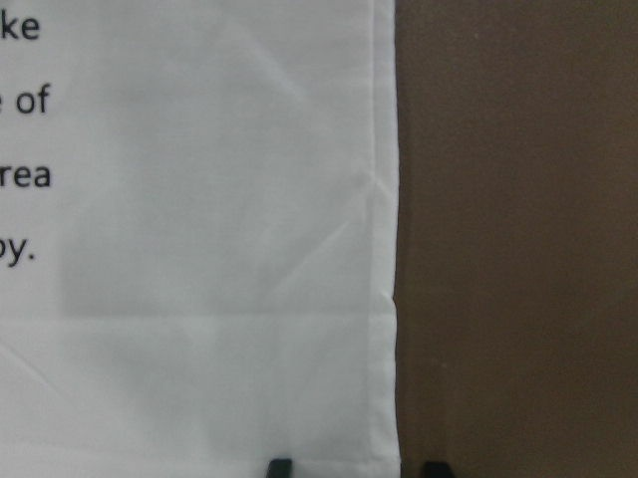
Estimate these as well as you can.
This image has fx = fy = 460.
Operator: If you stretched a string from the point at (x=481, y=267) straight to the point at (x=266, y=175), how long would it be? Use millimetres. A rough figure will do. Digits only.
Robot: 72
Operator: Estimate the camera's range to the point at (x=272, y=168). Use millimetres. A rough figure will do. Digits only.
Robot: 140
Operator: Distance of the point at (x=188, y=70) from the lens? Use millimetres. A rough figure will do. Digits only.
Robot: 139
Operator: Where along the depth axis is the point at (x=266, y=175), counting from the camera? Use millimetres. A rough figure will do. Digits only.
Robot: 140
